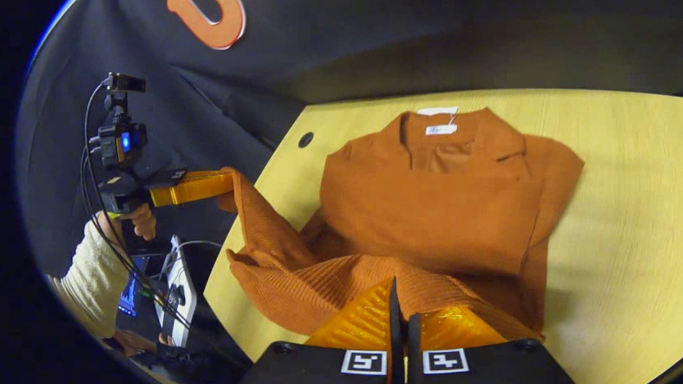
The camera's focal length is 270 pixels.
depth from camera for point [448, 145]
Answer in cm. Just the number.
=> 38.3
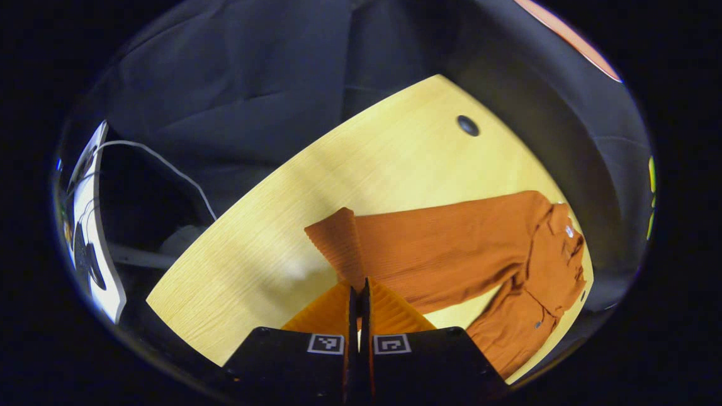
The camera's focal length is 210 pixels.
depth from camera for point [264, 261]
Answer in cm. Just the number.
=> 18.3
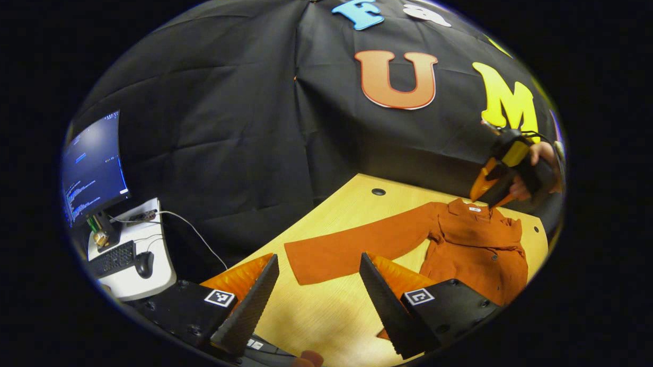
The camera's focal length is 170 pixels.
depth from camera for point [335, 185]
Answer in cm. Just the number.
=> 81.6
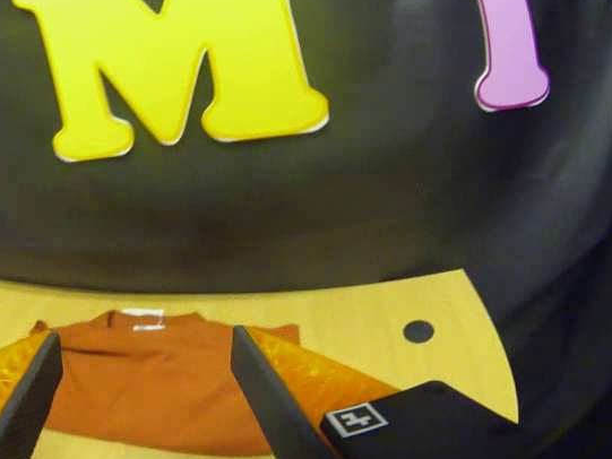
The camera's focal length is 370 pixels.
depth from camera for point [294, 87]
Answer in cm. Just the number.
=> 43.2
